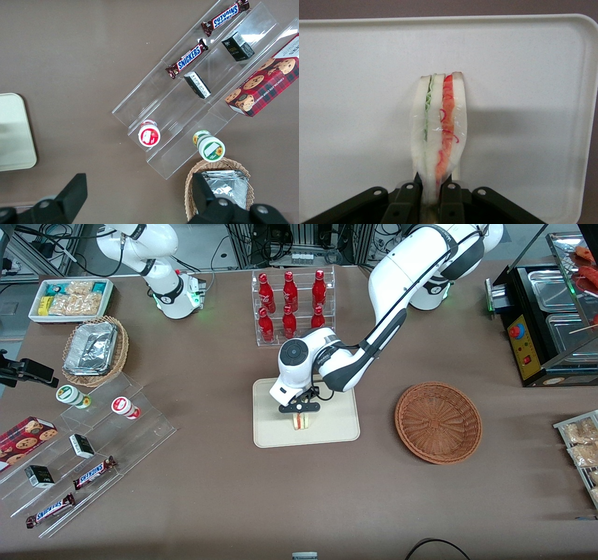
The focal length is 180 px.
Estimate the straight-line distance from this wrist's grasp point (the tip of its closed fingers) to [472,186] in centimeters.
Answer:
9.0

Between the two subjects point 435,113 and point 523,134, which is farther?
point 523,134

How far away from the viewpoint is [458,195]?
0.351 ft

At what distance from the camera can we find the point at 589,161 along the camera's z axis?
229 millimetres

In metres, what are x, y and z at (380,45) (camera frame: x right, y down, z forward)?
(-0.077, -0.077, 0.202)

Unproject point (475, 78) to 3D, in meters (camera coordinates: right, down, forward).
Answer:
(0.030, -0.042, 0.208)

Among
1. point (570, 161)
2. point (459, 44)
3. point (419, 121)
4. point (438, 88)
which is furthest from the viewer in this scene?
point (570, 161)

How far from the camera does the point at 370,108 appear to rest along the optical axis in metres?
0.214

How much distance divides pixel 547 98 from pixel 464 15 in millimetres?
134

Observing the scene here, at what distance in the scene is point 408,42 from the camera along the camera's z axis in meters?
0.201

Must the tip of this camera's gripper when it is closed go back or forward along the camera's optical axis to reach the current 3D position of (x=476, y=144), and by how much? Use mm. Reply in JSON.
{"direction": "forward", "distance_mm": 59}

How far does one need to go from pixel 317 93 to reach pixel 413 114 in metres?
0.137

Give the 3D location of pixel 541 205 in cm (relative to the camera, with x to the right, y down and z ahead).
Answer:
(12.3, 12.1, 23.9)

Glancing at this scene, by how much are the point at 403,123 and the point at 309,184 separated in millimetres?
148

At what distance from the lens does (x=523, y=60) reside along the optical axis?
205mm

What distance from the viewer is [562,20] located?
198 mm

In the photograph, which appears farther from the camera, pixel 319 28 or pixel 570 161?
pixel 570 161

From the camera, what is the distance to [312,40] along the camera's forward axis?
20.0 centimetres

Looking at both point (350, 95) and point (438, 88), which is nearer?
point (438, 88)

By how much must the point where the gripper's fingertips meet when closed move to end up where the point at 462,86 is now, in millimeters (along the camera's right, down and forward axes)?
(25, -80, 16)

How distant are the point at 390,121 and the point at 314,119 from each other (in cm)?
9.1

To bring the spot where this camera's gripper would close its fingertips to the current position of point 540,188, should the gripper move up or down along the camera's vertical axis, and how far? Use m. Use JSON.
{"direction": "down", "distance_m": 0.045}

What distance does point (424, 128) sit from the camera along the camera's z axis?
15.0 centimetres

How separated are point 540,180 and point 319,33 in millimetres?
316

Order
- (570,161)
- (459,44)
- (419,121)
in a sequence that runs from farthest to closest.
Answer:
1. (570,161)
2. (459,44)
3. (419,121)

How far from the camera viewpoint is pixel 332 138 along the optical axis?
0.221m
